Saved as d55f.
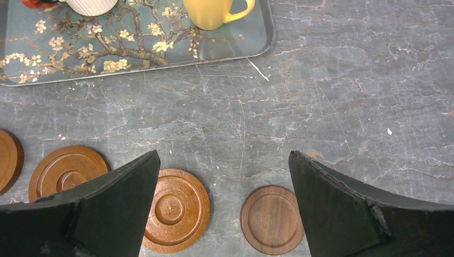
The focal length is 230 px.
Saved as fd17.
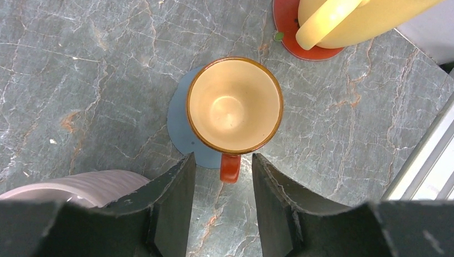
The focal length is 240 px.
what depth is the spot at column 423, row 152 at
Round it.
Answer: 23 centimetres.
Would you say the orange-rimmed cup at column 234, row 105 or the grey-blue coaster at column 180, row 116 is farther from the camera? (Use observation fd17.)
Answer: The grey-blue coaster.
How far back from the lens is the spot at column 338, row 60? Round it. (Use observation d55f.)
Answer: 38 centimetres.
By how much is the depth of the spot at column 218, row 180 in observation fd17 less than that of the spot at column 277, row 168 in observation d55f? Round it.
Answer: 12 centimetres.
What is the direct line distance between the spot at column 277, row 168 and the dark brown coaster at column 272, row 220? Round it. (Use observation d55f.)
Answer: 7 centimetres.
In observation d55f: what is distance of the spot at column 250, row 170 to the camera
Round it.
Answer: 33 centimetres.
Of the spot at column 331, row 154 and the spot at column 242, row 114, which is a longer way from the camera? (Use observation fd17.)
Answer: The spot at column 331, row 154.
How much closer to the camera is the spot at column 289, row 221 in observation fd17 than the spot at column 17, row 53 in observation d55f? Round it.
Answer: 31 centimetres.
